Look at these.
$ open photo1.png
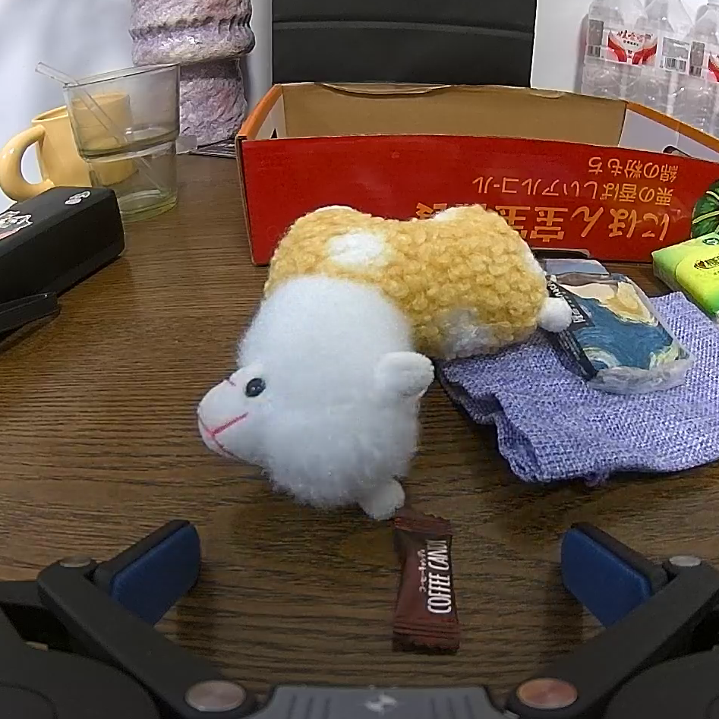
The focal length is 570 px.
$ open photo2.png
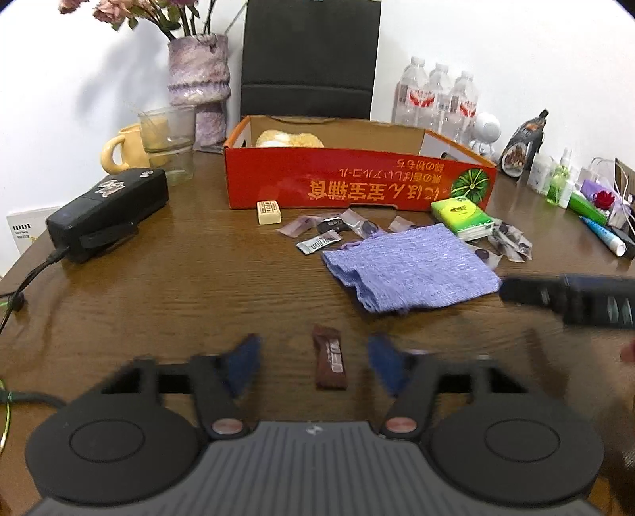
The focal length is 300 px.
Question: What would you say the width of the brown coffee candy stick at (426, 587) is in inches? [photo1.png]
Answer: I'd estimate 0.6 in.

